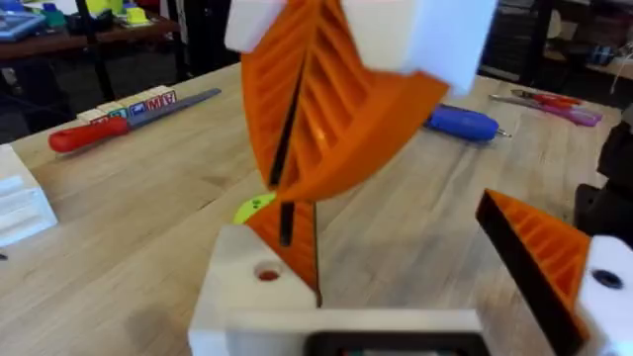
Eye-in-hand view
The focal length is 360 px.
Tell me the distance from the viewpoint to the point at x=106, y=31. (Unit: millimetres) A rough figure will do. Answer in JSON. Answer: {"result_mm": 1309}
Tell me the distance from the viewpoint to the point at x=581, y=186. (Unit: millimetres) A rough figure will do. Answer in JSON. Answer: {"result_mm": 483}
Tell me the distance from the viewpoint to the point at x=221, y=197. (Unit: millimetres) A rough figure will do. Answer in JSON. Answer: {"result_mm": 442}
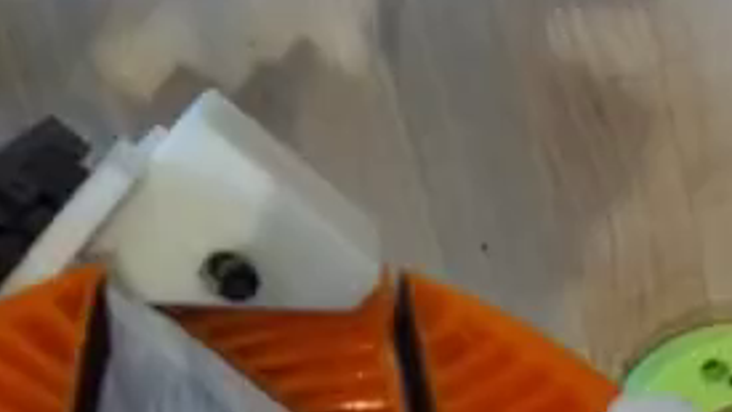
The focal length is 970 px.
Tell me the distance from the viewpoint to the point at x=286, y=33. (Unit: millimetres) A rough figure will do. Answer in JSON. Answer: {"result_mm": 362}
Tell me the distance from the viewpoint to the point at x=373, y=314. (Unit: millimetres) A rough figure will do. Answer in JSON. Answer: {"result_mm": 206}
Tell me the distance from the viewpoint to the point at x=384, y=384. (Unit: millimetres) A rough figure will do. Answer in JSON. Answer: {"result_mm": 208}
